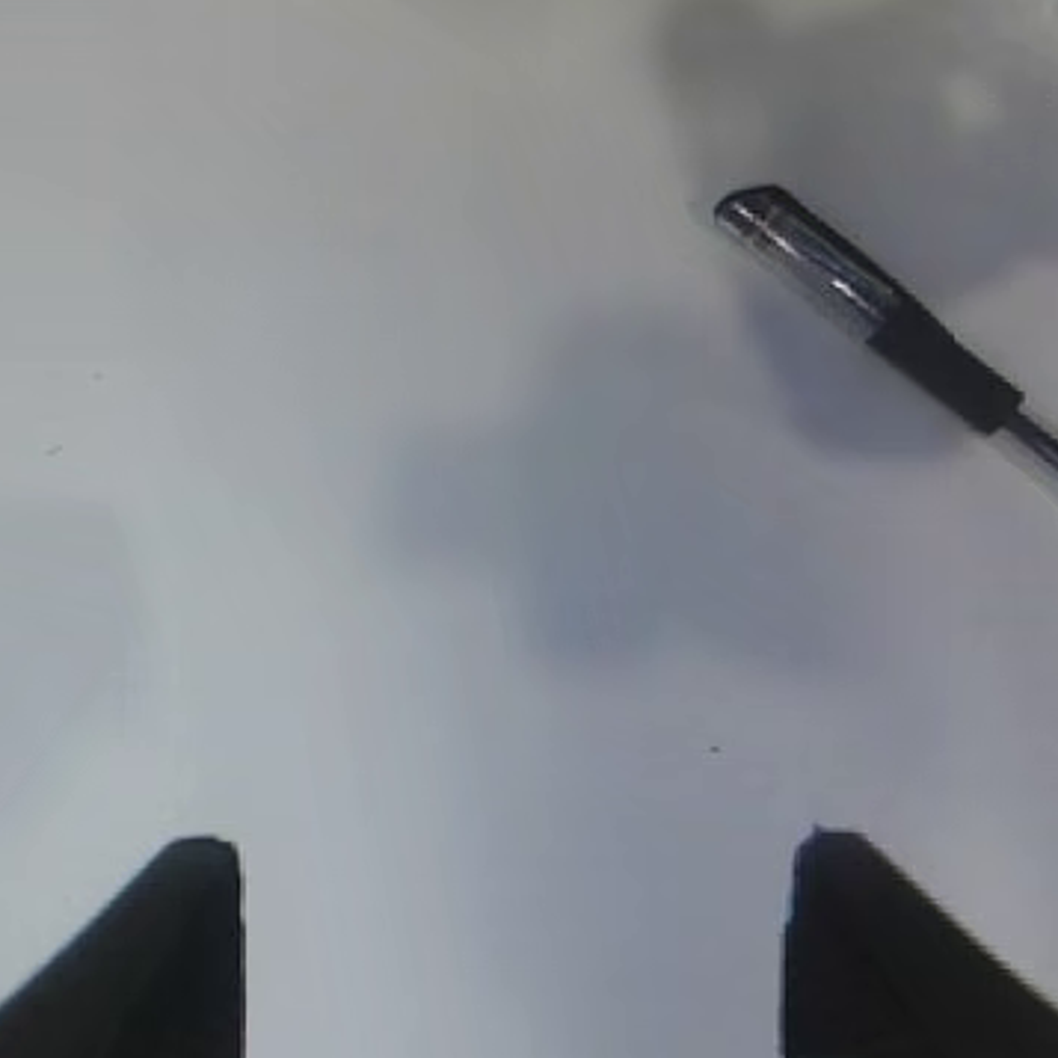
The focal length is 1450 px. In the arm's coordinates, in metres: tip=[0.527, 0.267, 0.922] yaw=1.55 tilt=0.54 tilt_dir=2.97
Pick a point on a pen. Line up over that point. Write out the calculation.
Pen: pixel (769, 220)
Spot straight below the gripper: (428, 865)
Offset right in the picture ~ 0.062 m
Offset up in the picture ~ 0.121 m
Picture right, in the arm's axes = (cos(yaw), sin(yaw)) = (cos(1.55), sin(1.55)) = (0.021, 1.000)
Picture up, in the arm's axes = (-sin(yaw), cos(yaw)) = (-1.000, 0.021)
Move = offset right * picture right + offset up * picture up = 0.062 * (0.021, 1.000) + 0.121 * (-1.000, 0.021) = (-0.120, 0.065) m
Goal = tip + move = (0.527, 0.267) + (-0.120, 0.065) = (0.407, 0.332) m
Distance to move = sqrt((-0.120)**2 + 0.065**2) = 0.136 m
Lined up to begin with (within 0.02 m)? 0.136 >= 0.02, so no
